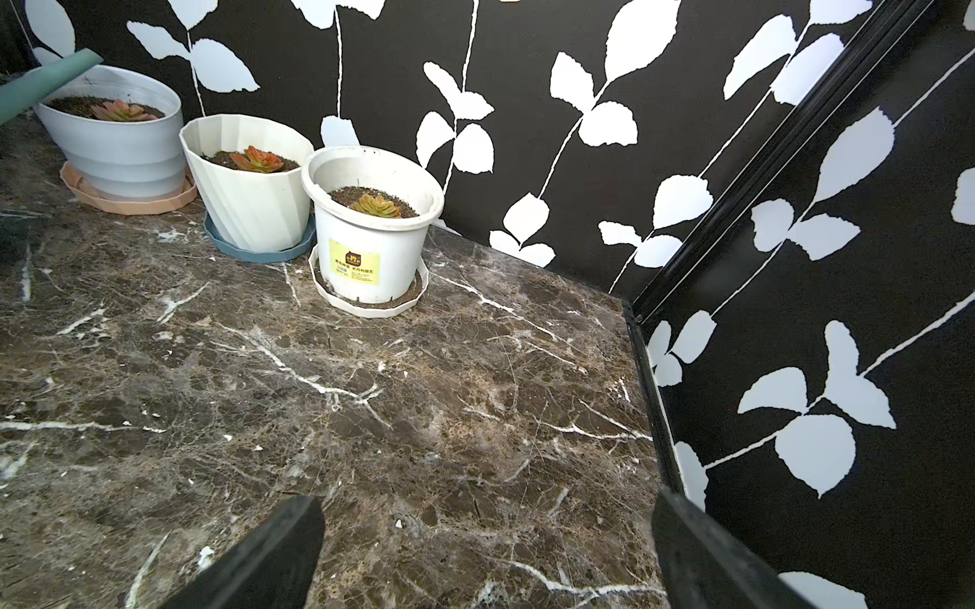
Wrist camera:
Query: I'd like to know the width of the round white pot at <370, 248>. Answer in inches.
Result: 6.1 in
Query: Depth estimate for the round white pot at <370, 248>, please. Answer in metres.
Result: 0.404 m
